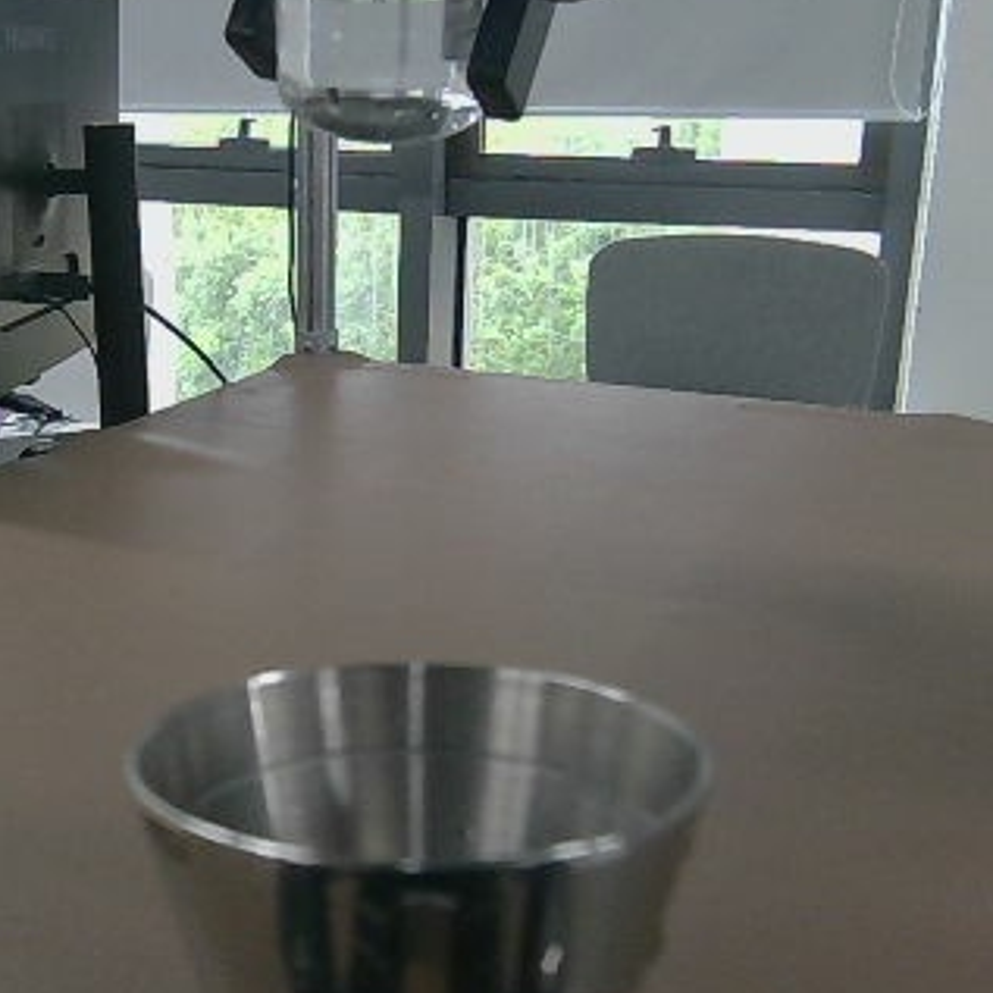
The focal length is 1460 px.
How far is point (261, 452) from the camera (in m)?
1.079
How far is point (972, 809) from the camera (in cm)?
56.2
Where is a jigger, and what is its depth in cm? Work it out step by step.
Pixel: (361, 978)
Edges: (192, 947), (656, 947)
Size in pixels = 656 - 192 = 464 px
Physical size ≈ 3.8 cm
Distance from the camera = focal length · physical size / size in pixels = 1460 · 3.8 / 464 = 12.0 cm
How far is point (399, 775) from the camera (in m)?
0.155
